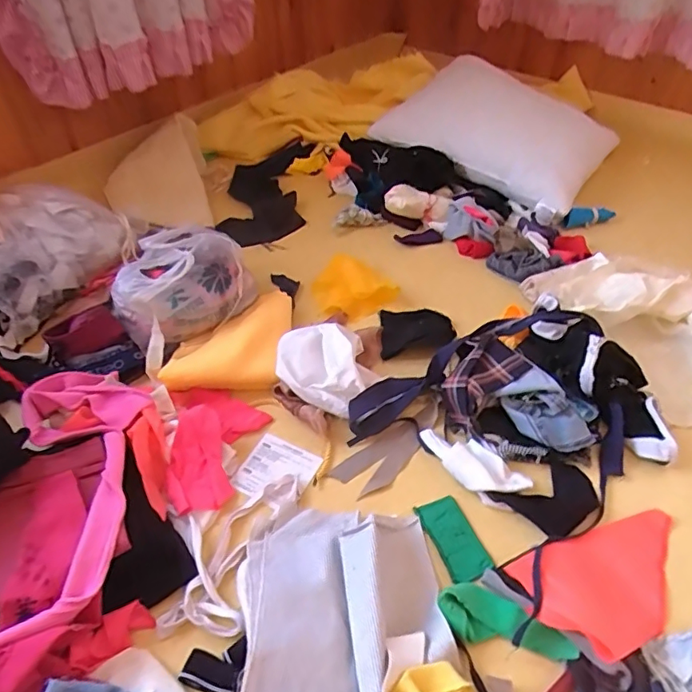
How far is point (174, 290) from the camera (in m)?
0.834
